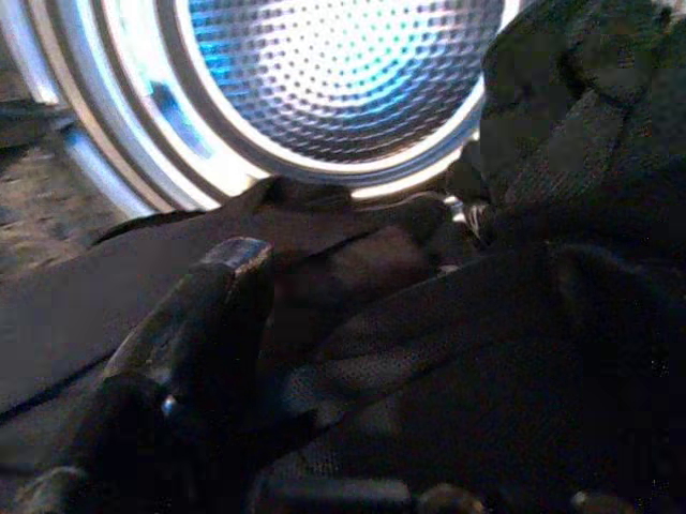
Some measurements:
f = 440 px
How far does the spot at pixel (x=461, y=315) lie from the point of view of this shot, in m? Format: JSON

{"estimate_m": 0.098}

how far away is the dark garment at (x=557, y=213) from the camera in this shot
Give it in m. Format: JSON

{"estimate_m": 0.102}

Need to know if the spot at pixel (x=388, y=350) is further from the camera than the perforated drum wall at (x=343, y=76). Format: JSON

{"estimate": false}

Please tell me the depth of the spot at pixel (x=515, y=434) as seen from the camera. Give it in m. Format: JSON

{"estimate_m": 0.082}

Does the spot at pixel (x=413, y=301) sit beyond the 0.2 metres mark from the camera? Format: JSON

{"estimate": false}

Would you say the spot at pixel (x=583, y=237) lies more than 0.23 metres from where the camera is? Format: JSON

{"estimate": false}

Looking at this photo, what's the depth of the spot at pixel (x=46, y=79), in m? Format: JSON

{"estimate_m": 0.417}

How far is the spot at pixel (x=408, y=127) from where the picture was taken, in m? Format: JSON

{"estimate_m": 0.477}

